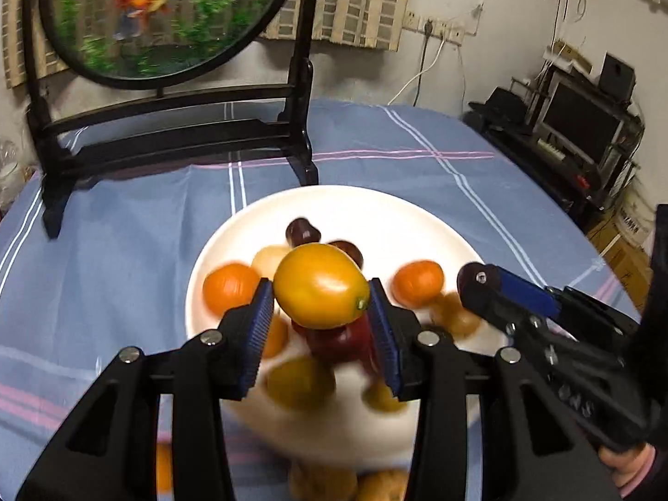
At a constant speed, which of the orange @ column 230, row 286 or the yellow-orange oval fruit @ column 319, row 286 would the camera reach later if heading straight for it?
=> the orange
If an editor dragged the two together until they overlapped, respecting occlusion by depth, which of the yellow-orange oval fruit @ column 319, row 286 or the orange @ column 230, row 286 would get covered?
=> the orange
